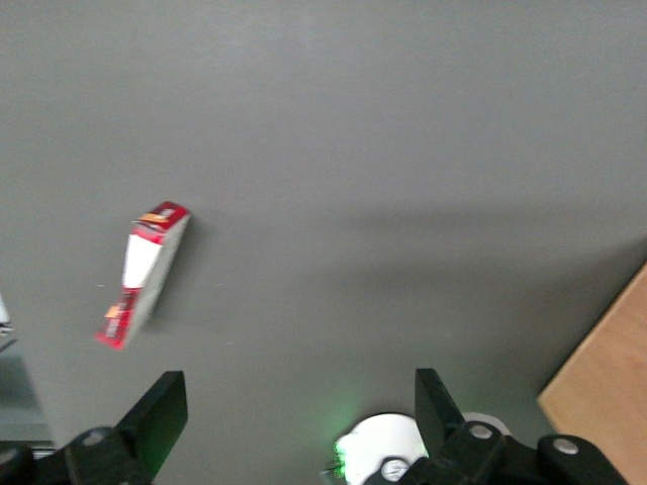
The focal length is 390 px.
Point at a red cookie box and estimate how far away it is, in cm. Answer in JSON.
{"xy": [145, 273], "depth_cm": 53.1}
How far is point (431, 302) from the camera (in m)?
0.641
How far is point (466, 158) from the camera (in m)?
0.560
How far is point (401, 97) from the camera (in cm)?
53.6
